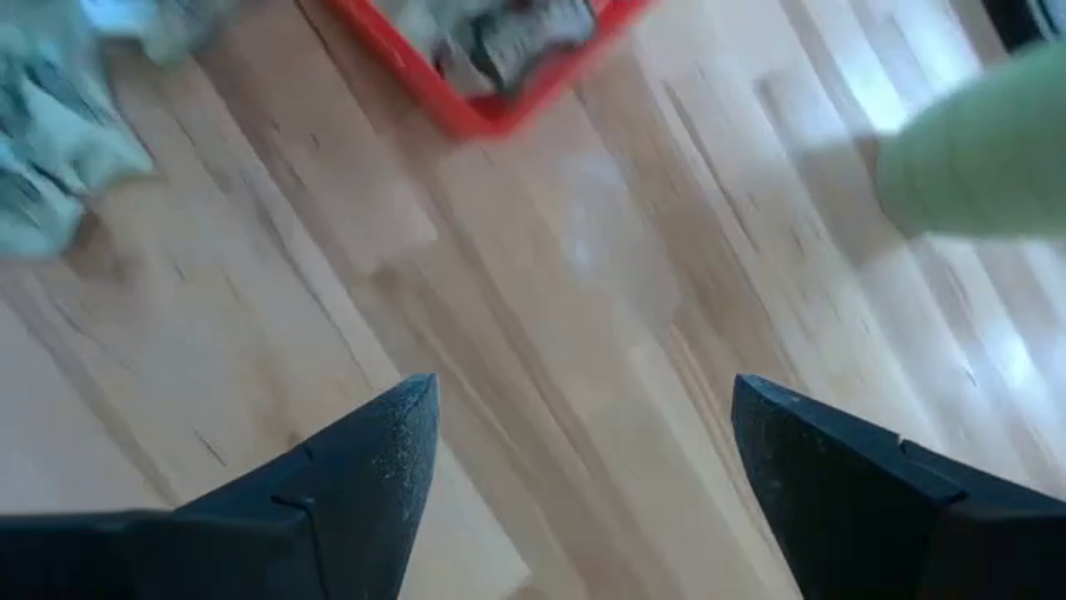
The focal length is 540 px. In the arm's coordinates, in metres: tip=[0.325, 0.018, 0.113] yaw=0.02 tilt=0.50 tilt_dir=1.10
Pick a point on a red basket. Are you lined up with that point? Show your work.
Red basket: at (483, 124)
Where the gripper would land: (491, 368)
Error right in the image: about -0.013 m
Error up in the image: about 0.082 m
Image right, in the arm's axes = (cos(yaw), sin(yaw)) = (cos(0.02), sin(0.02)) = (1.000, 0.020)
Image up, in the arm's axes = (-sin(yaw), cos(yaw)) = (-0.020, 1.000)
Move = error right * image right + error up * image up = -0.013 * (1.000, 0.020) + 0.082 * (-0.020, 1.000) = (-0.015, 0.082) m
New position = tip + move = (0.325, 0.018) + (-0.015, 0.082) = (0.310, 0.100) m
Length of the move = sqrt((-0.015)^2 + 0.082^2) = 0.083 m
Lined up (within 0.02 m)? 0.083 >= 0.02, so no
